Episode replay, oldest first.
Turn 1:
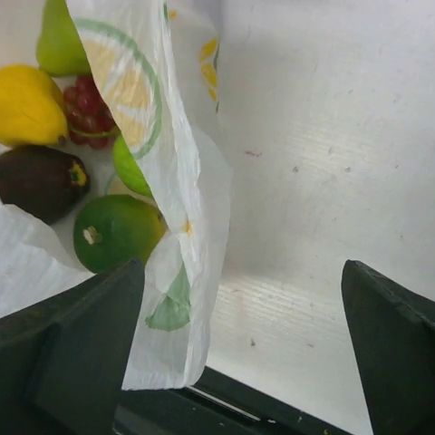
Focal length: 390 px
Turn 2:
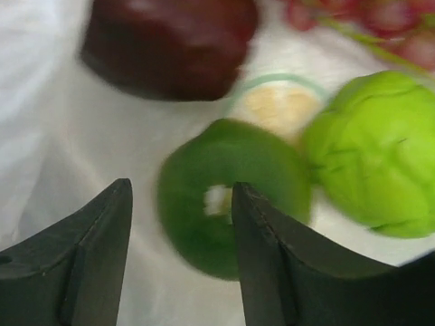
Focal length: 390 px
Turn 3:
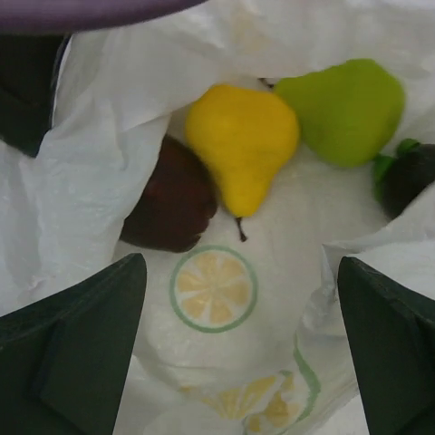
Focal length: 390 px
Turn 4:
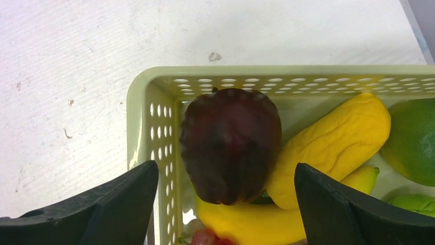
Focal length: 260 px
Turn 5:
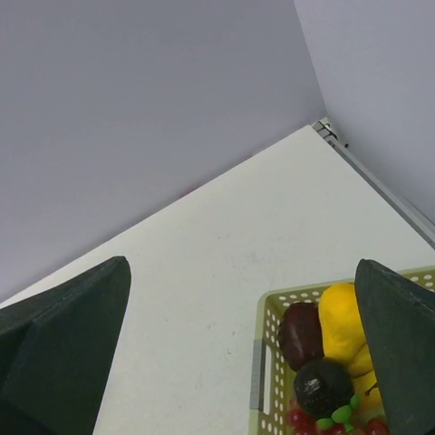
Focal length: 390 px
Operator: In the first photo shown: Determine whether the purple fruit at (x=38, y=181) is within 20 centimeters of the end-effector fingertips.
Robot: no
